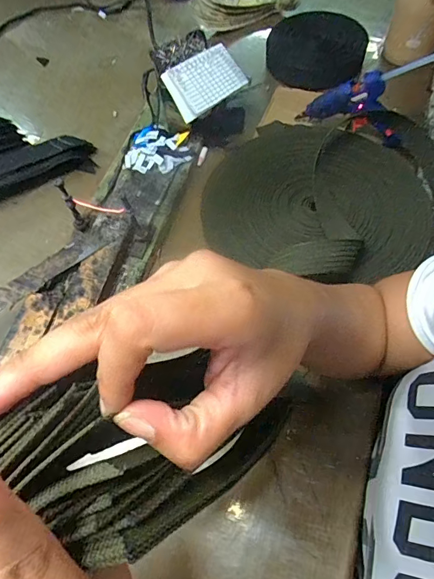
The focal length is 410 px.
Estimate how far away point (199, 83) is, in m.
0.493
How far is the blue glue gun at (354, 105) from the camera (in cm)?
52.3
